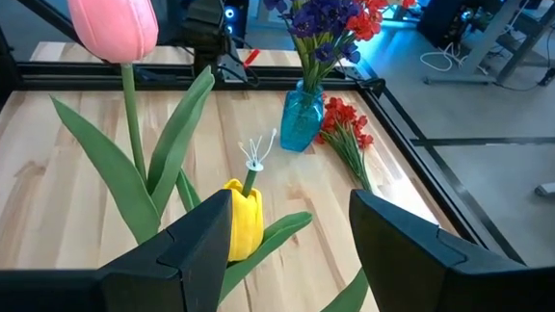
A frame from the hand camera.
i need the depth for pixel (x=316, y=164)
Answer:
about 22.5 inches
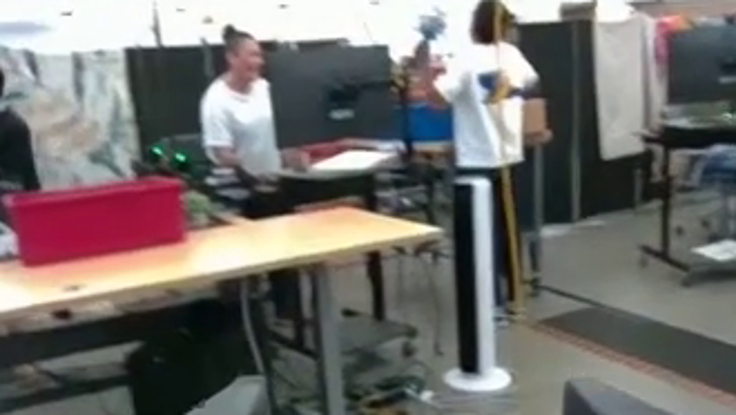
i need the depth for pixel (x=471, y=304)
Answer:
about 122.6 inches
